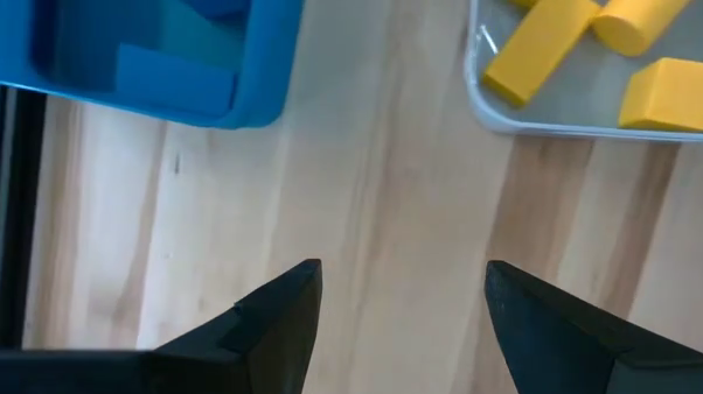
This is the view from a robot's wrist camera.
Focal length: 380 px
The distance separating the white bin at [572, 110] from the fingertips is 0.161 m.
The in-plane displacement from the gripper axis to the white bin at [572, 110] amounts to 0.099 m right and 0.038 m up.
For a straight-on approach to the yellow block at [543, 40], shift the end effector 0.077 m right and 0.074 m up.
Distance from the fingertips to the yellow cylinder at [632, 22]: 0.170 m.
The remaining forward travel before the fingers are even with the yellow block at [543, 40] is 0.119 m.
